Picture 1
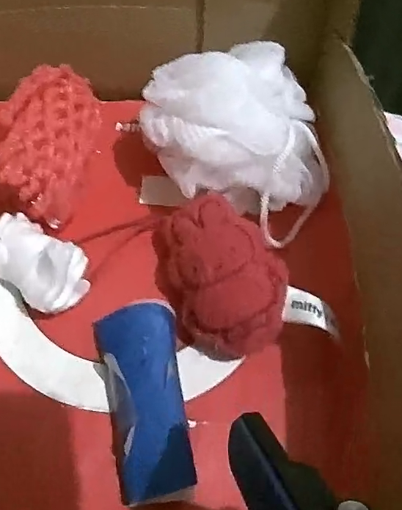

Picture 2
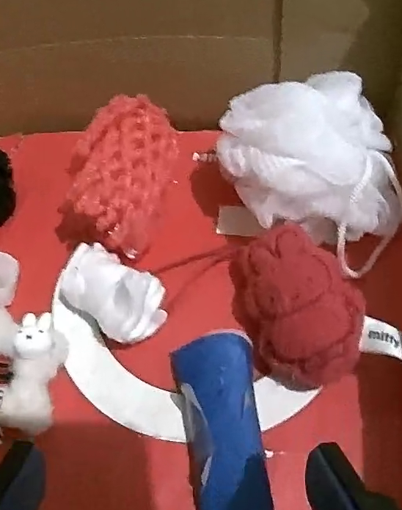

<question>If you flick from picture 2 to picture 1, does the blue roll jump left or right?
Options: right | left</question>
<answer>left</answer>
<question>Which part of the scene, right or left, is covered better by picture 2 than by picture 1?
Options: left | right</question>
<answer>left</answer>
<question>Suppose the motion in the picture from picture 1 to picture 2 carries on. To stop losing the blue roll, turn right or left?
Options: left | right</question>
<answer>right</answer>
